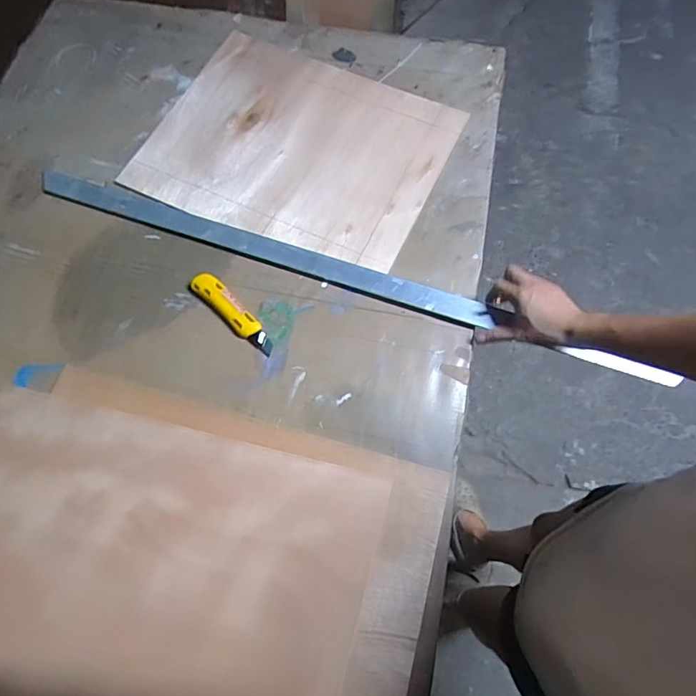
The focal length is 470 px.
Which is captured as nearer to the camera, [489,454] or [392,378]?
[392,378]

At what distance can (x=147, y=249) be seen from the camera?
75.0 cm

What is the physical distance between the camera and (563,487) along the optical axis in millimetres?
1365

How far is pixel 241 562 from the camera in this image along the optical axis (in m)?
0.498

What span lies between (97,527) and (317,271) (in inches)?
17.23

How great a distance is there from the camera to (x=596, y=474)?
136.3cm

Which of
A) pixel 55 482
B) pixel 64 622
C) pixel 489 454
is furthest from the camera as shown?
pixel 489 454

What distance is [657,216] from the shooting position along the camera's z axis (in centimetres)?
171.0

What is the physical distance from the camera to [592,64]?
2.045 meters

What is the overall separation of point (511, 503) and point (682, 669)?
3.571ft

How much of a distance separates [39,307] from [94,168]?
0.859ft

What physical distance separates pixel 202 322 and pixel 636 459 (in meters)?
1.305

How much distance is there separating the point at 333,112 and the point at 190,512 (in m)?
0.685

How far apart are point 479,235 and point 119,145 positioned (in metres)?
0.636

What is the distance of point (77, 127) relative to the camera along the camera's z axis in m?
0.836

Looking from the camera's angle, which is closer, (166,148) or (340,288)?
(340,288)

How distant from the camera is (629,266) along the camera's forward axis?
1.634 m

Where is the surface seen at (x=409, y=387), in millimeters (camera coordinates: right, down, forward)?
(87, 55, 669)

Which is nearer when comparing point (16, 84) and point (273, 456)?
point (273, 456)

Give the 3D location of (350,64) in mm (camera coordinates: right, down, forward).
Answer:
(5, -529, 881)

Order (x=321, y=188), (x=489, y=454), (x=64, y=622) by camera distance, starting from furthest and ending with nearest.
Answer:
(x=489, y=454)
(x=321, y=188)
(x=64, y=622)

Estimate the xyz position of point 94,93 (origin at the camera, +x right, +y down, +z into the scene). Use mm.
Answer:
(-466, -467, 869)

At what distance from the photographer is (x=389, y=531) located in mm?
597
